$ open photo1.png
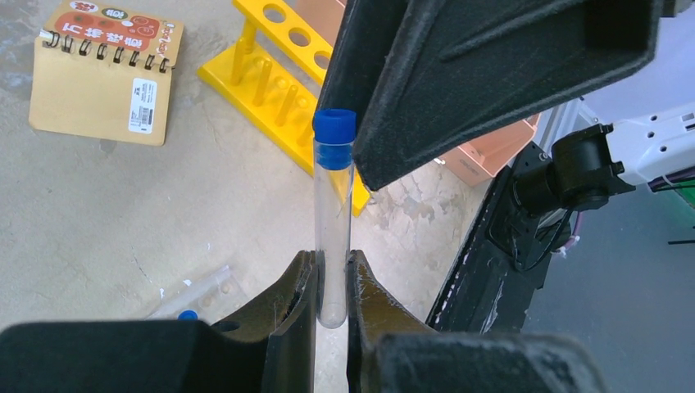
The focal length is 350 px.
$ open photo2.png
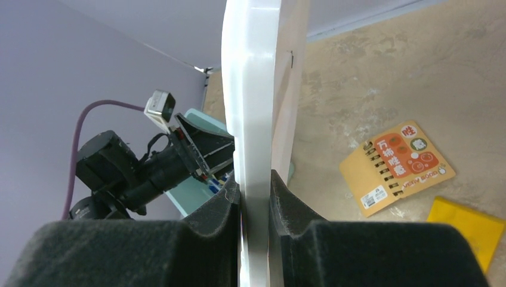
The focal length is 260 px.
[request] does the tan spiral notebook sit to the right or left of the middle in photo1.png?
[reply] left
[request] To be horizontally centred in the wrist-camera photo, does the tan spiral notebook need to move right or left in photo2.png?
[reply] left
